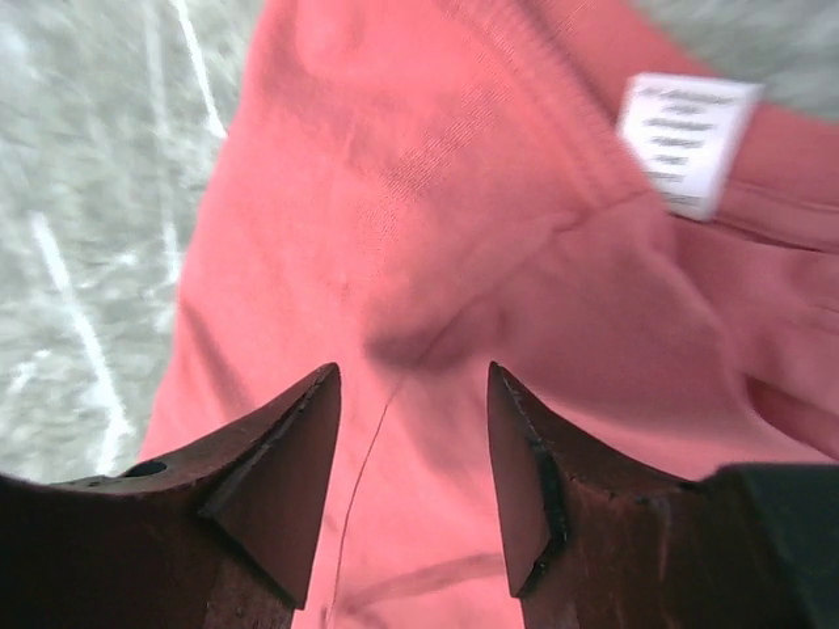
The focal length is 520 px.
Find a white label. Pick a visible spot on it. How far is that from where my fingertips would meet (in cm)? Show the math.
Where the fingertips would meet: pixel (411, 375), depth ≈ 14.9 cm
White label: pixel (683, 123), depth ≈ 12.9 cm
Forward = object depth − fingertip depth = 12.9 − 14.9 = -2.0 cm
Right of the fingertips ≈ 6.9 cm
Down from the fingertips ≈ -6.6 cm
Straight-line distance = √(forward² + right² + down²) = √((-2.0)² + 6.9² + (-6.6)²) = 9.8 cm
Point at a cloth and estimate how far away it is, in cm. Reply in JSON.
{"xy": [429, 209], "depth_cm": 15.3}
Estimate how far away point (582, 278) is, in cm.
14.5
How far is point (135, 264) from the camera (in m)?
0.197
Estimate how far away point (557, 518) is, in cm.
6.4
